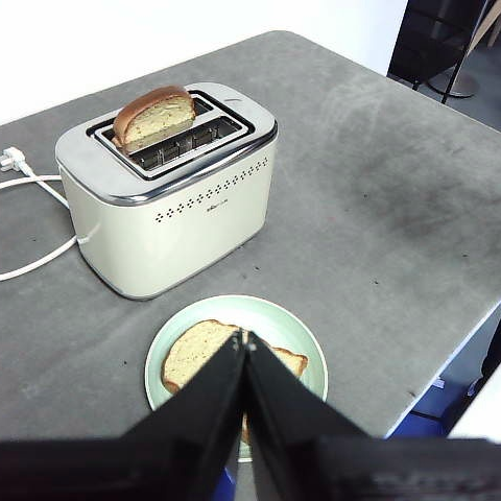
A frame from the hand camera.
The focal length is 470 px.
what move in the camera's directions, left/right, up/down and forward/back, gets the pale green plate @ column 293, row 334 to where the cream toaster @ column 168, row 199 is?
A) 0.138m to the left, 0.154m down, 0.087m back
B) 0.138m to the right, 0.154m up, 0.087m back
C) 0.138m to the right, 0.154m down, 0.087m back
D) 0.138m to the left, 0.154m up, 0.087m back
D
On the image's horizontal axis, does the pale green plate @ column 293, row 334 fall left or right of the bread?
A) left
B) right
B
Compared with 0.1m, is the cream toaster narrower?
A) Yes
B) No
B
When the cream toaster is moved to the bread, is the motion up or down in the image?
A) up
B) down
B
